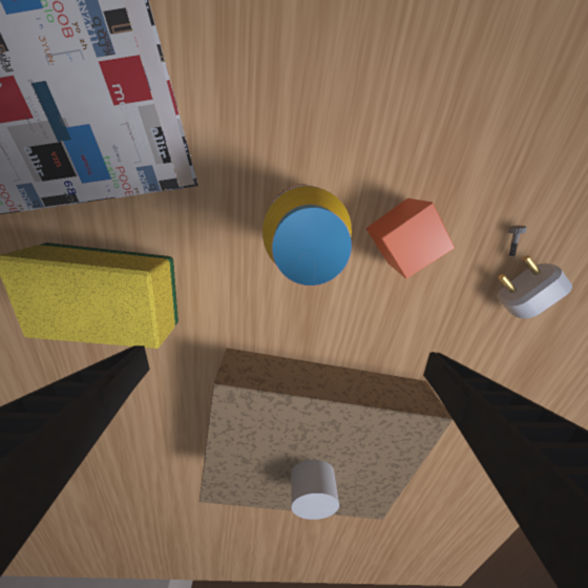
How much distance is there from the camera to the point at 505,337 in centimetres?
22.1

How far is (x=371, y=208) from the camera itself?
0.172 meters

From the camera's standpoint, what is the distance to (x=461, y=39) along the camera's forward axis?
0.136 meters

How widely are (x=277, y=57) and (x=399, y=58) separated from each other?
68mm

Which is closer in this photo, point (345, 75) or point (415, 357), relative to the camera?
point (345, 75)

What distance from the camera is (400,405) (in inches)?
7.94

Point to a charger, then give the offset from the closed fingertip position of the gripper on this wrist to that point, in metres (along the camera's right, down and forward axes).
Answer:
[533, 289], offset (0.174, -0.029, 0.081)

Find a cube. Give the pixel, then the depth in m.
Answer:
[411,236], 0.148 m

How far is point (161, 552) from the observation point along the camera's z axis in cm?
37.3

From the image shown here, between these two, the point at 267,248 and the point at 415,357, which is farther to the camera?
the point at 415,357

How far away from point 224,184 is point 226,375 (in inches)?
5.38

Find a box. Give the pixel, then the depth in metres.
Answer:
(315, 423), 0.198 metres

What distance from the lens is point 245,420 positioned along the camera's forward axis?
0.640ft

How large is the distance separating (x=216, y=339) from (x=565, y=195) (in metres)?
0.279

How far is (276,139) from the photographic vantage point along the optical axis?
15.4 centimetres

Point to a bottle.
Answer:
(308, 234)

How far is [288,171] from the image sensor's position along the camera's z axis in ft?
0.530

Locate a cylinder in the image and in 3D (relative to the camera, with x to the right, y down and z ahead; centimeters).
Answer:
[314,489], at (1.6, 15.5, 19.6)

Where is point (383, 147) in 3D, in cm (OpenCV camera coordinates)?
(5.7, -9.2, 15.7)

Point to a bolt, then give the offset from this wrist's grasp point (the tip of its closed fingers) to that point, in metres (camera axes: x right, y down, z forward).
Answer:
(516,237), offset (0.160, -0.066, 0.079)

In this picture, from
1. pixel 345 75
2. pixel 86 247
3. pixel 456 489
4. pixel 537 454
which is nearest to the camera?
pixel 537 454

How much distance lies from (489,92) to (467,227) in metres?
0.078

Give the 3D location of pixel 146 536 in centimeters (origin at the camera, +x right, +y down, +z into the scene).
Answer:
(-20.8, 34.2, 35.1)
